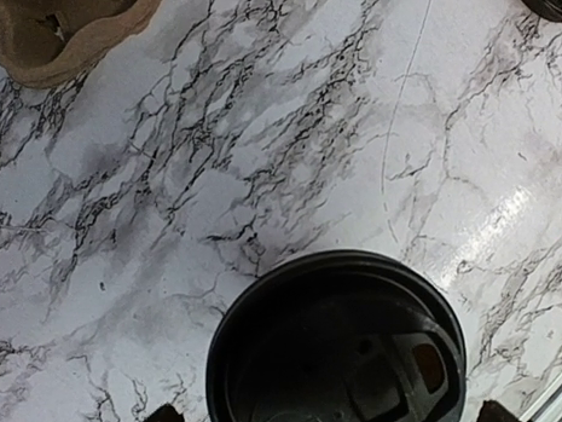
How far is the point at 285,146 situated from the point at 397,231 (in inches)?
3.22

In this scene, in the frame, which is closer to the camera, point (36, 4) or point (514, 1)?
point (36, 4)

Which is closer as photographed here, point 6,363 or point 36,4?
point 36,4

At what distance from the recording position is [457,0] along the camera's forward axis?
229mm

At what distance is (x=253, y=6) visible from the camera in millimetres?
229

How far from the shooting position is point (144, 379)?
0.777ft

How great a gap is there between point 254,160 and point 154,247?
0.256 ft

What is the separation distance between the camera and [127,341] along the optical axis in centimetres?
23.6

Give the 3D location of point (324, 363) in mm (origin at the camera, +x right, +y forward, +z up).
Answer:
(12, 108, -43)

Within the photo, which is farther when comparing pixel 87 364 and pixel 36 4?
pixel 87 364

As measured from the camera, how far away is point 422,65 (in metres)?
0.231

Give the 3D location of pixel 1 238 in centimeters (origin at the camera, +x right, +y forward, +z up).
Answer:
(-18.9, 23.3, -1.8)

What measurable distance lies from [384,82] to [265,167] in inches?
3.45

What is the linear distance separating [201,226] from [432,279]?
0.142 metres

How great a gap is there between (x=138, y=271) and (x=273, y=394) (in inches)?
5.95

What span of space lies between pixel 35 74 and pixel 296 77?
14.6cm

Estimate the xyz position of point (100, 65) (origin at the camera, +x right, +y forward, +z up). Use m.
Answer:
(-0.114, 0.229, 0.090)

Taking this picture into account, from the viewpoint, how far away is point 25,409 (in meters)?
0.238

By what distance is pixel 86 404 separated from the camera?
0.237 meters

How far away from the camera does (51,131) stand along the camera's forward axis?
23.1cm

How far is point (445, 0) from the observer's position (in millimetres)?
229
